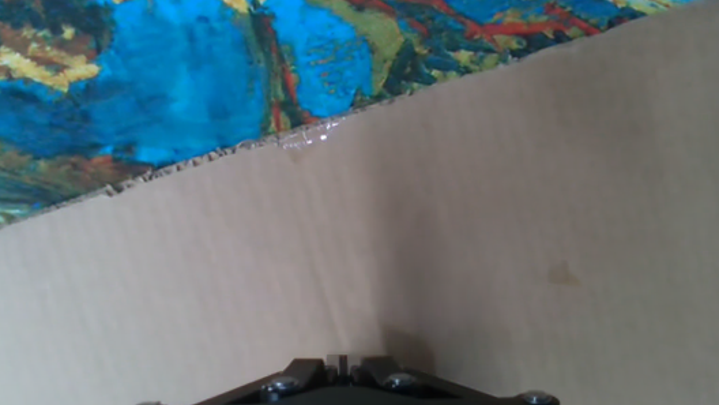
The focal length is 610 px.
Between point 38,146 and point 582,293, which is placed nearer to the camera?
point 38,146

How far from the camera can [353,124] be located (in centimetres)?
28.5

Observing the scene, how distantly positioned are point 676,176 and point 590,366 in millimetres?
101

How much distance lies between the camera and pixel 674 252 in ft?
0.988

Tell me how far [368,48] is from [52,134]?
14.9 cm

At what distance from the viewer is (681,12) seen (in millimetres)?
288

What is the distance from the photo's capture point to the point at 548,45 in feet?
0.950

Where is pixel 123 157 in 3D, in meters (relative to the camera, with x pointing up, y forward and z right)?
(0.021, 0.283, -0.109)

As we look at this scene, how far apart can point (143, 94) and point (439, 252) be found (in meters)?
0.156

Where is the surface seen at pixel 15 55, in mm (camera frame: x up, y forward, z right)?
(66, 274, -154)

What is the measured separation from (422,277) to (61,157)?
176 mm

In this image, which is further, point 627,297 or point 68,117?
point 627,297

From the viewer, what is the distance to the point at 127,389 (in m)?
0.295

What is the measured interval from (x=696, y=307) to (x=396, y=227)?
15.3cm

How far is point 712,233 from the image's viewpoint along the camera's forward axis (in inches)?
11.85

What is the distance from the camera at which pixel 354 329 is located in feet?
0.975

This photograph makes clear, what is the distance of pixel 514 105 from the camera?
288 mm

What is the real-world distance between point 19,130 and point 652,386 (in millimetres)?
326

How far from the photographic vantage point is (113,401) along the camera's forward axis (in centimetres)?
29.5

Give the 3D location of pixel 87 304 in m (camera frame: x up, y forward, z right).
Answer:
(-0.048, 0.288, -0.127)

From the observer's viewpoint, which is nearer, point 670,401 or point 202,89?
point 202,89
